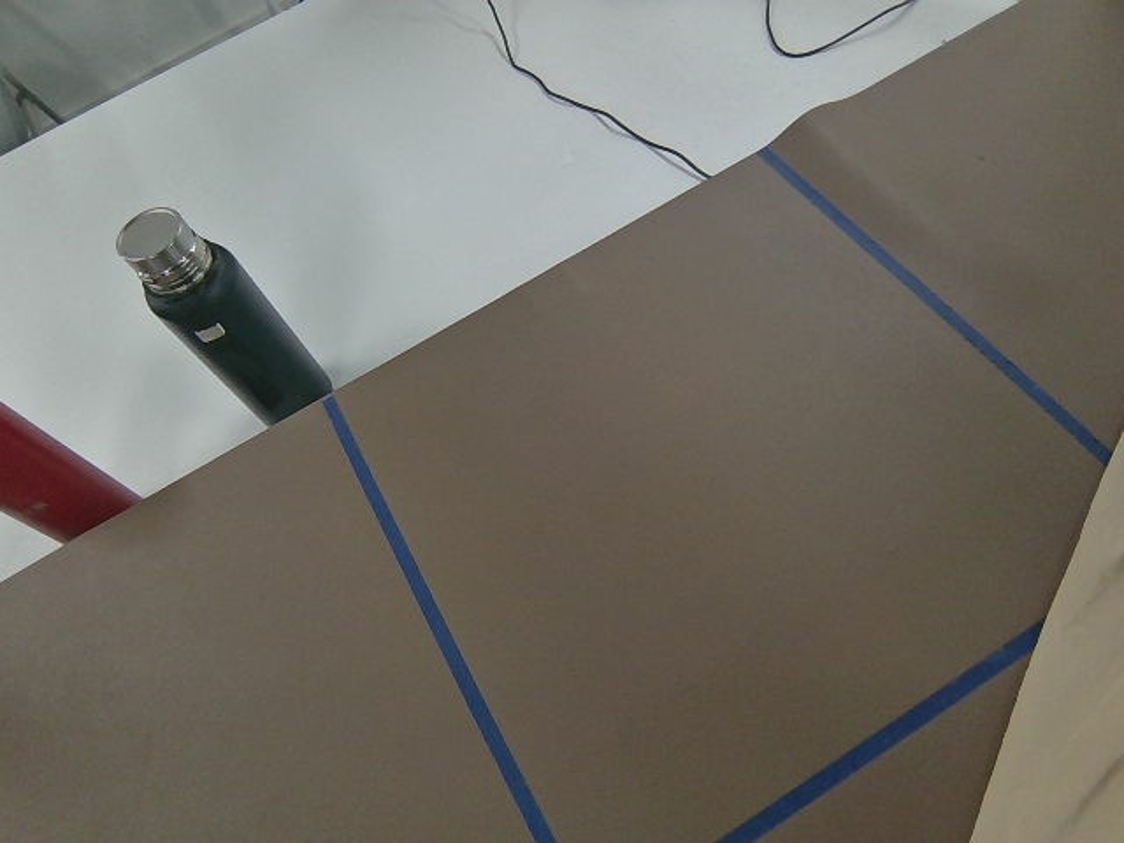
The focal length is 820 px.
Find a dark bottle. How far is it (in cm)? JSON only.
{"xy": [201, 290], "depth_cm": 56.7}
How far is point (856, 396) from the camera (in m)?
0.545
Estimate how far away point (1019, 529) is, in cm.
48.4
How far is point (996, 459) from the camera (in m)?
0.507
